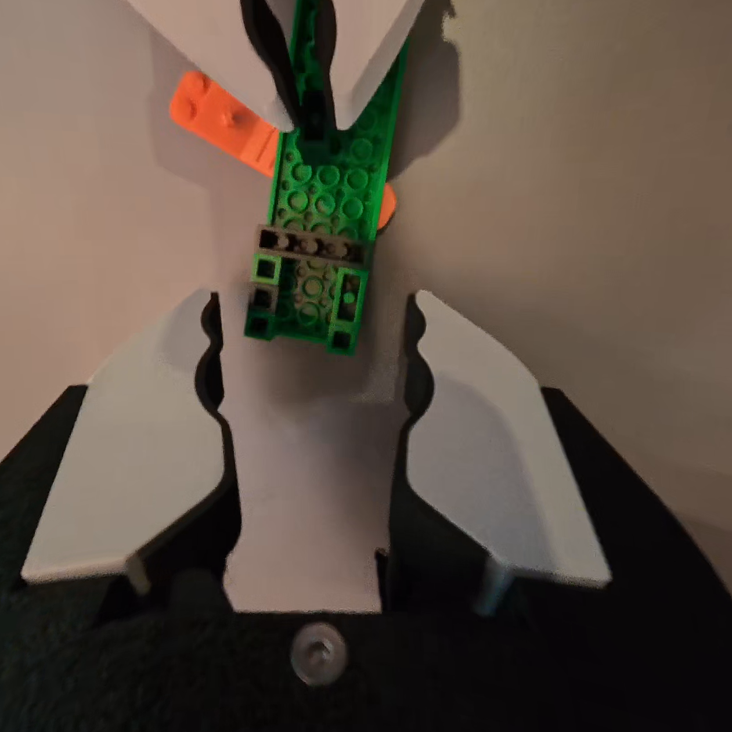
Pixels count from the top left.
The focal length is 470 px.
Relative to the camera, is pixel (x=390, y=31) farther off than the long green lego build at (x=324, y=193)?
Nope.
